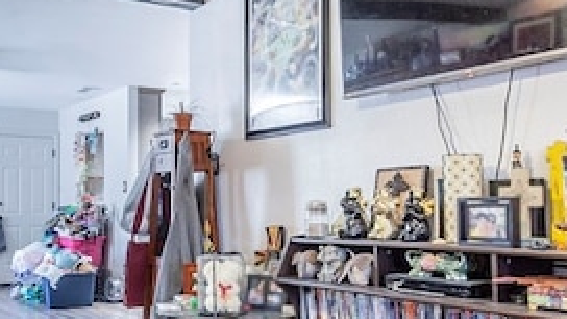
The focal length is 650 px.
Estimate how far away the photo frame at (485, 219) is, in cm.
224.8
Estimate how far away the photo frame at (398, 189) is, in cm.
272.7
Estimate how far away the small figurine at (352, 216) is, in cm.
281.6
